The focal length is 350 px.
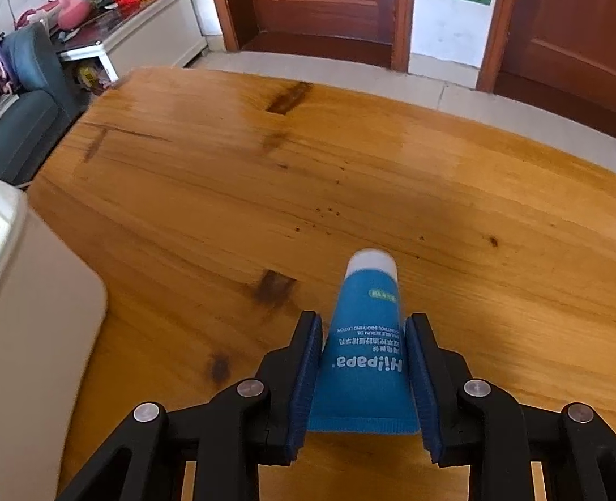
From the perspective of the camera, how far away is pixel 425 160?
0.194m

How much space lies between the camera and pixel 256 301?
0.557 ft

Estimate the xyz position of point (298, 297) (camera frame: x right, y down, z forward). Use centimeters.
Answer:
(-0.5, 2.3, 16.7)

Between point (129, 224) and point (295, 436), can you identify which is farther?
point (129, 224)

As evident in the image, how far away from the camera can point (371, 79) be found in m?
1.254

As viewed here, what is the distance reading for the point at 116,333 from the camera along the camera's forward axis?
0.173 m

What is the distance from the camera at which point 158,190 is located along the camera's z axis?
216 millimetres

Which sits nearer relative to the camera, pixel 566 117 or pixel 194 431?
pixel 194 431

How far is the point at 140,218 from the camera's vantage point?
0.207 meters

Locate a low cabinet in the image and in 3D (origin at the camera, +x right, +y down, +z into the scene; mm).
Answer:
(144,18), at (-718, -915, 1077)

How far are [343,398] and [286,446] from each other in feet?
0.101

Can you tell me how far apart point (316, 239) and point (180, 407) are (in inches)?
4.37

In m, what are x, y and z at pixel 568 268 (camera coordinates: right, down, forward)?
(0.138, 0.011, 0.148)

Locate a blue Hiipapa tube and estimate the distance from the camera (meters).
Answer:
(366, 358), 0.100 meters

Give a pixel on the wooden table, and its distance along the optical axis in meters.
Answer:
(415,199), 0.182 meters

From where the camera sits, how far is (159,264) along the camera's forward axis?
0.620 ft

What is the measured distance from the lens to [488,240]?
0.164 metres

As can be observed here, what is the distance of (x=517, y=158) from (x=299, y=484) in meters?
0.219

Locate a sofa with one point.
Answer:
[22,125]

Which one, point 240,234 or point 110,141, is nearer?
point 240,234

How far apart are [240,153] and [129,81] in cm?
20.3
